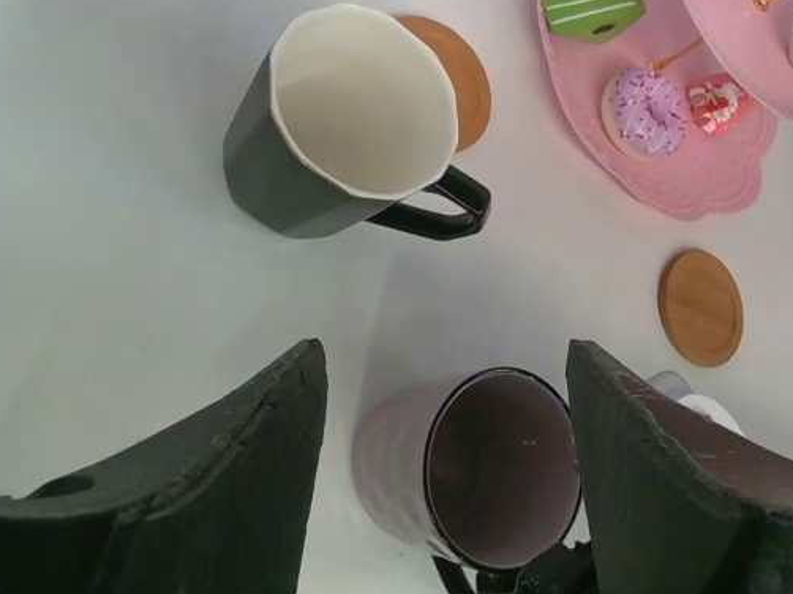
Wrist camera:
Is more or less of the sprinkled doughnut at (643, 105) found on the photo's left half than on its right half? less
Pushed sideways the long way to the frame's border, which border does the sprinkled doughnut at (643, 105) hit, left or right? left
